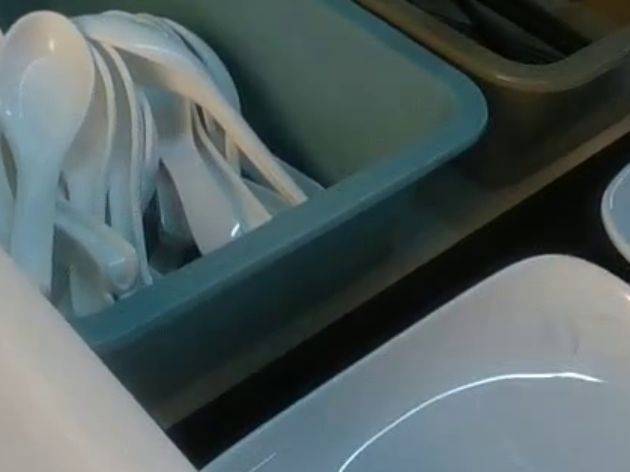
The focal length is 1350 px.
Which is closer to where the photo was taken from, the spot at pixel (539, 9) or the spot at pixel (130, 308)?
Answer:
spot at pixel (130, 308)
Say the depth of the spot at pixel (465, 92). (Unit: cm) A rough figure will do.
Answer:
56
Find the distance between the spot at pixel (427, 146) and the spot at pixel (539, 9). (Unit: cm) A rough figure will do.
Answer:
28
